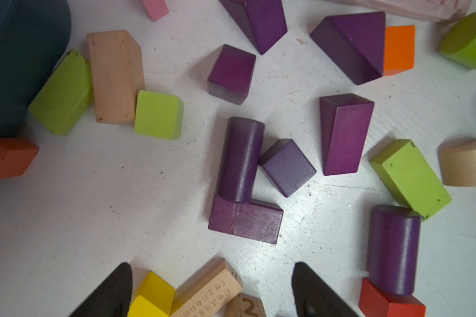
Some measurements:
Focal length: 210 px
Q1. Looking at a see-through print of this image from the printed side, is the cylinder at (241,158) to the right or left of the yellow cube at (151,306)? Return JSON.
A1. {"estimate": "right"}

Q2. Exchanging the yellow cube at (151,306) with the bar at (244,221), does the yellow cube at (151,306) travel toward the image's right or left side? Return JSON.
A2. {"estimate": "right"}

